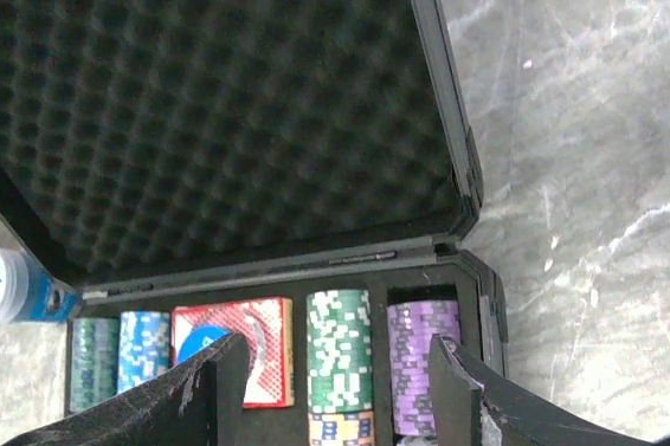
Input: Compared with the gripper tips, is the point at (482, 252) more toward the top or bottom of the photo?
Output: top
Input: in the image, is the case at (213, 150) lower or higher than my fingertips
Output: higher
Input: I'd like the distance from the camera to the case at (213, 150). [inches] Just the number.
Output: 12.1
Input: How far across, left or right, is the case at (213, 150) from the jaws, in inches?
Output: 3.2 left
